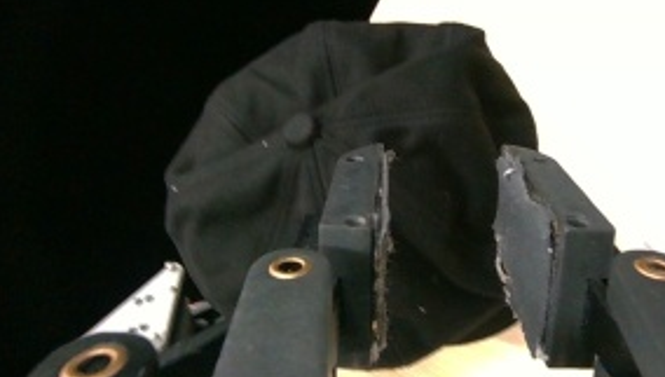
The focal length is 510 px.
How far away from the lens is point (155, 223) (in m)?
1.323

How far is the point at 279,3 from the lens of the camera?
138.1 centimetres

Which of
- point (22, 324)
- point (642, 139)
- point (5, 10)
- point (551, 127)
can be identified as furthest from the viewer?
point (22, 324)

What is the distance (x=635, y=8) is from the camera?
16.24 inches

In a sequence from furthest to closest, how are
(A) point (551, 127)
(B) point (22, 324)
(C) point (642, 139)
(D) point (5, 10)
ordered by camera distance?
1. (B) point (22, 324)
2. (D) point (5, 10)
3. (A) point (551, 127)
4. (C) point (642, 139)

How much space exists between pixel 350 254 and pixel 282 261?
0.010 metres

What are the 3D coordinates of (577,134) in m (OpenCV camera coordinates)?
(0.209, -0.046, 0.411)

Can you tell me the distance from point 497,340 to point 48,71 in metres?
1.078

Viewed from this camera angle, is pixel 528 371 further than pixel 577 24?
No

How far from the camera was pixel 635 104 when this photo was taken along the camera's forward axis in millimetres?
383

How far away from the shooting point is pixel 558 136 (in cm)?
42.5

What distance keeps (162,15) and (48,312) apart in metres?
0.717

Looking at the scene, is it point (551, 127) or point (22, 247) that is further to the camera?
point (22, 247)

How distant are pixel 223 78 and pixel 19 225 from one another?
54.7 cm

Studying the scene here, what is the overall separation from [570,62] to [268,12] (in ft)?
3.487

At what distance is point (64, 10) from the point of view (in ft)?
3.627

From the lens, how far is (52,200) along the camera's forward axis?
1184 millimetres

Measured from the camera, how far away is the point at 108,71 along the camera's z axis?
118.3cm

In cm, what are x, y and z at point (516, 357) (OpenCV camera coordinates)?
(14.1, 12.9, 38.4)

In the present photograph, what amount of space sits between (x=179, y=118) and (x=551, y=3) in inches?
39.56

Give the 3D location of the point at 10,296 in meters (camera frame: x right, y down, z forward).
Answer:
(-0.674, 0.225, 1.186)

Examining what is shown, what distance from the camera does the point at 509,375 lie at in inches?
15.05

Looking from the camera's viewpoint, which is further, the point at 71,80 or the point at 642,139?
the point at 71,80
